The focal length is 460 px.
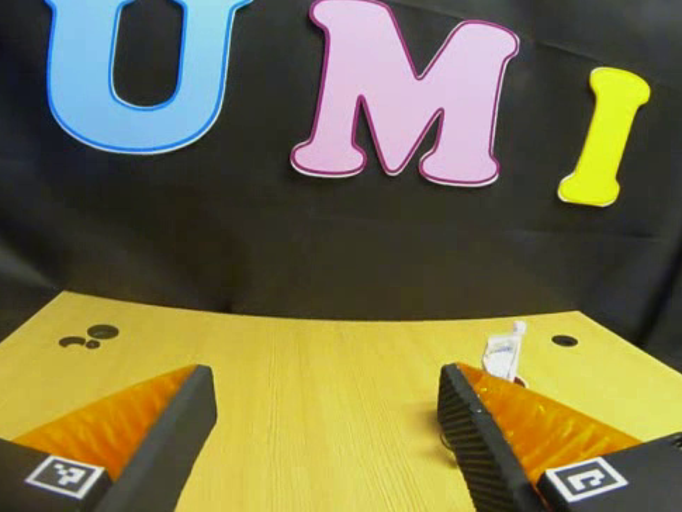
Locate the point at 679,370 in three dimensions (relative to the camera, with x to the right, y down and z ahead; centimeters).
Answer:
(83.6, 37.5, 86.7)

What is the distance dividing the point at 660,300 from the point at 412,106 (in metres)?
0.833

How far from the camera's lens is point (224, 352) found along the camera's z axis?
680 mm

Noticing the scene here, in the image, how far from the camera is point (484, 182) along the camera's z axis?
731 millimetres

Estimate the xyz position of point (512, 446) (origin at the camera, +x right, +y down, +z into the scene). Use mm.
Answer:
(46, 61, 107)

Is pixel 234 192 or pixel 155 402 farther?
pixel 234 192

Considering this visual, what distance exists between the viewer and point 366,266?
0.783 meters

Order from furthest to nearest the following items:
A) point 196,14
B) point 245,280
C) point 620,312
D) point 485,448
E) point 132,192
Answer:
point 620,312
point 245,280
point 132,192
point 196,14
point 485,448

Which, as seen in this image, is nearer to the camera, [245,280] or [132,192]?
[132,192]

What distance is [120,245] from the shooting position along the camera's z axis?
0.702 m

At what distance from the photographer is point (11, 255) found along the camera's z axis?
659 millimetres

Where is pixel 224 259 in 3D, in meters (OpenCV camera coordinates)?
(-0.197, 0.011, 0.747)

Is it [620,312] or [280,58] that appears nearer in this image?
[280,58]

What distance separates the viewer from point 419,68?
2.082 ft

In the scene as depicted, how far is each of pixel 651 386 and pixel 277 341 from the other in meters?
0.652

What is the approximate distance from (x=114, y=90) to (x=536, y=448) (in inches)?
27.48

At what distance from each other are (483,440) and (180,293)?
0.726 m

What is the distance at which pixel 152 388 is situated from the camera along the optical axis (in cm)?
13.9

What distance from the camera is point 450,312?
0.857m

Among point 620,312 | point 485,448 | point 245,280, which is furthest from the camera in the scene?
point 620,312

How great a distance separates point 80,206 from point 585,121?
2.976ft

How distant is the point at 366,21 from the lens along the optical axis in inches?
23.26

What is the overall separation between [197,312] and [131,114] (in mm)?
408
